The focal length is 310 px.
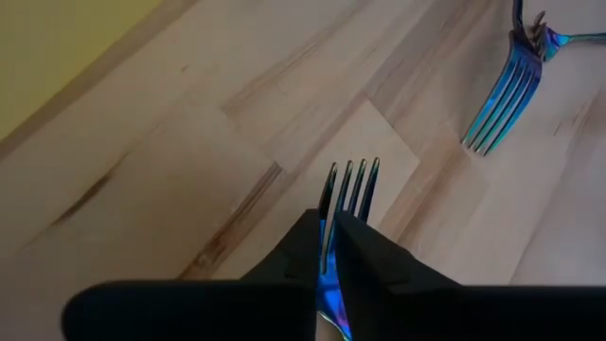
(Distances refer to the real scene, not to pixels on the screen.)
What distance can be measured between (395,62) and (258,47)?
6.6cm

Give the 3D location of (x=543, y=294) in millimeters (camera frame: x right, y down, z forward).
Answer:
(28, 14, 36)

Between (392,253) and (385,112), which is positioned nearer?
(392,253)

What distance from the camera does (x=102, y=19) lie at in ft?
0.313

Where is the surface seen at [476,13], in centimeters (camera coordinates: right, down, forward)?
(9.7, -9.0, 17.1)

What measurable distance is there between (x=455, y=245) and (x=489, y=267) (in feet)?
0.094

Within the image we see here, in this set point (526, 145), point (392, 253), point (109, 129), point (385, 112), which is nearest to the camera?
point (392, 253)

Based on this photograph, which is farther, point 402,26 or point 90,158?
point 402,26

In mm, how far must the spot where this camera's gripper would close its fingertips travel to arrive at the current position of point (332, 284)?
26

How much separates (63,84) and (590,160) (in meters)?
0.300

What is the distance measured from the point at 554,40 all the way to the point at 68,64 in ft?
0.838

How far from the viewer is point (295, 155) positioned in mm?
121

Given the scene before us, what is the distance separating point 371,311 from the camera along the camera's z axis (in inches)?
2.71

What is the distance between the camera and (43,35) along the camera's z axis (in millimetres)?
89

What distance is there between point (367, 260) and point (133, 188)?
0.075 m

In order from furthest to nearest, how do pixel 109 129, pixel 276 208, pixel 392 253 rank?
pixel 276 208, pixel 109 129, pixel 392 253

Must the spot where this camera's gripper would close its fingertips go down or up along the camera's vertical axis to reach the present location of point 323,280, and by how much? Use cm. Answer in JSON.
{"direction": "down", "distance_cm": 2.2}

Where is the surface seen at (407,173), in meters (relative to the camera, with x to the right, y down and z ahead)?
(0.048, 0.000, 0.144)

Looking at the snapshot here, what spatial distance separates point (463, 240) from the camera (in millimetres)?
157

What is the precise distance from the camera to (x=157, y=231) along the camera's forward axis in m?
0.099

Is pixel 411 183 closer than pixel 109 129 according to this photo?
No

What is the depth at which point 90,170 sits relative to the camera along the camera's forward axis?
92 millimetres

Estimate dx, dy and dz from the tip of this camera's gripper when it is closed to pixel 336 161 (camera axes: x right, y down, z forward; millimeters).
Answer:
(3, -24, 19)

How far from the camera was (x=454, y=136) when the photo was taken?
0.519 ft

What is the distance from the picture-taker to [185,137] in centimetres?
10.4

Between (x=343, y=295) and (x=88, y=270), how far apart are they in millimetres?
77

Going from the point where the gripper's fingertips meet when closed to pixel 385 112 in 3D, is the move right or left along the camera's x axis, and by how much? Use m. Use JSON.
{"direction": "right", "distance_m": 0.027}
